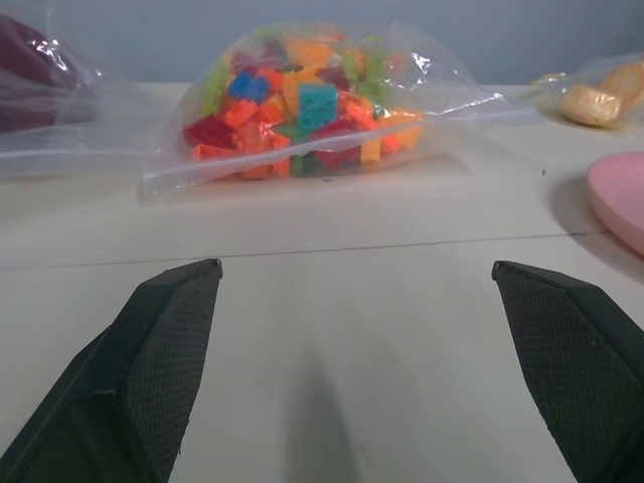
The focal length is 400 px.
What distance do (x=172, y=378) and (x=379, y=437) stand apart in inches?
3.93

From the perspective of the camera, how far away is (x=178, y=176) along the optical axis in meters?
0.307

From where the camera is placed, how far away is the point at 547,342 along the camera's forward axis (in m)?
0.078

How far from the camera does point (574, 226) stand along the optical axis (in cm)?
28.1

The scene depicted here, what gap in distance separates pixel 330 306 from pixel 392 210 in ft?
0.369

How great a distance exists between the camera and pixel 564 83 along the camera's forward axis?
517 mm

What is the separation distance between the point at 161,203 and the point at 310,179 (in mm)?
112

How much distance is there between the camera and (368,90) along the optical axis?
0.373 metres

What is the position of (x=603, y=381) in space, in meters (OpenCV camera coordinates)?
(0.045, 0.022, 0.063)

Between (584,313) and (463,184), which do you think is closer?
(584,313)

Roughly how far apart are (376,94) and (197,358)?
341 mm

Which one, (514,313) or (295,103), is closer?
(514,313)

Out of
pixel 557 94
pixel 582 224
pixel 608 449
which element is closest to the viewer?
pixel 608 449

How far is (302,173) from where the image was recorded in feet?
1.062

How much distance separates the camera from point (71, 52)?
43.6 centimetres

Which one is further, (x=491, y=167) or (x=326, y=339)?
(x=491, y=167)

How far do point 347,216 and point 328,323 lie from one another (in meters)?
0.104

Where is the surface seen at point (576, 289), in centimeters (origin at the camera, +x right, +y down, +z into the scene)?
(4.8, 0.9, 7.4)

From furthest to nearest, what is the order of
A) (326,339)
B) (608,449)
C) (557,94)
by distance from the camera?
(557,94) → (326,339) → (608,449)

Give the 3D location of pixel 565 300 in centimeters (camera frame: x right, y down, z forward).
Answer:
(4.5, 1.1, 7.3)

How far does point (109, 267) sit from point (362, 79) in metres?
0.281

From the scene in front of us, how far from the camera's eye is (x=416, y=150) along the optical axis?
354 millimetres

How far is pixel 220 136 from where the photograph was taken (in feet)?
1.098
